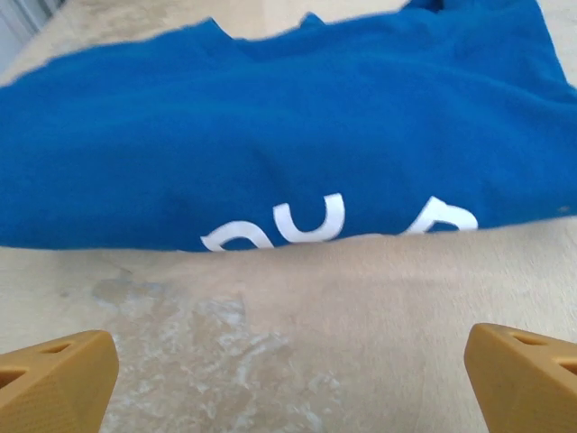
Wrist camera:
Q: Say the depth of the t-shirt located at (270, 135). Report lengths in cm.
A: It's 14.0 centimetres away.
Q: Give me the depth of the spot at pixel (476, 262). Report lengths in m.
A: It's roughly 0.151 metres from the lens.
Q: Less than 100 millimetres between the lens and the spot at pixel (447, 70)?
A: no
